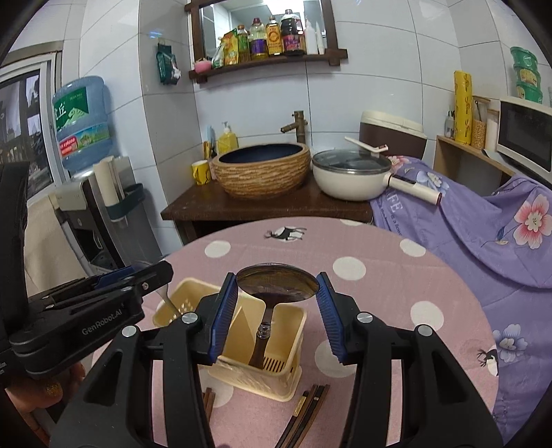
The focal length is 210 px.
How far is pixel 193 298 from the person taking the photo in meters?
0.223

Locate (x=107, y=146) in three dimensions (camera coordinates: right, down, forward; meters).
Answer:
(-0.711, -0.321, 0.648)

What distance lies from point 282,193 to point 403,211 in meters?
0.419

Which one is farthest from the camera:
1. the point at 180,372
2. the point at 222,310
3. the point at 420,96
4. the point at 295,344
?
the point at 420,96

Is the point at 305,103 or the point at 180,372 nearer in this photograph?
the point at 180,372

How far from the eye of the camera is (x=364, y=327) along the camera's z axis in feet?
0.222

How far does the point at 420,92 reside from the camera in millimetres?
730

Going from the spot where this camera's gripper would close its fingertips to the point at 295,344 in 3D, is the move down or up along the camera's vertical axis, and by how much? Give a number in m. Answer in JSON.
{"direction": "down", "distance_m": 0.061}

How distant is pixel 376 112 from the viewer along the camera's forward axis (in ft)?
2.289

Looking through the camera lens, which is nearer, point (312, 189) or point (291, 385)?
point (291, 385)

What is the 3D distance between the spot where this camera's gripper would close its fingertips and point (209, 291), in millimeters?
120

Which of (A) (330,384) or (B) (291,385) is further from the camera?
(A) (330,384)

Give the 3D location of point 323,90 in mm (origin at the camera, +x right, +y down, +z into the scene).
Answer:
(225, -624, 847)

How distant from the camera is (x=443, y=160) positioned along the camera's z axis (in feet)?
2.790

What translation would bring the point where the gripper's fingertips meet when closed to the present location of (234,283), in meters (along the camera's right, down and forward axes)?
(-0.023, -0.004, -0.022)

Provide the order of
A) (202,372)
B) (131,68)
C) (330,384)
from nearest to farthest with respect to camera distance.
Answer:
(330,384) < (202,372) < (131,68)

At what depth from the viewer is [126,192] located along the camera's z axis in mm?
716

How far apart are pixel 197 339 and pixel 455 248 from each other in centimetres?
68.8

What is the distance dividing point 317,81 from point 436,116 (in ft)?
2.150

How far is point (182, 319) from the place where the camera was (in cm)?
7.2

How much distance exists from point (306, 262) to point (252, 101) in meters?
0.855

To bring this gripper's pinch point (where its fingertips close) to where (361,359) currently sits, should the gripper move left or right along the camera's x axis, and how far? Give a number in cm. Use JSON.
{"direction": "right", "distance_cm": 2.8}

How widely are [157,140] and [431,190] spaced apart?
1004 millimetres

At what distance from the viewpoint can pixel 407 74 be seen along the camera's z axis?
0.698 m

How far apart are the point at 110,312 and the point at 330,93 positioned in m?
1.072

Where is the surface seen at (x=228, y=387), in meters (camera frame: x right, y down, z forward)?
(-0.067, 0.239, 0.231)

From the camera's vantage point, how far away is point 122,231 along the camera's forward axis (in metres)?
0.736
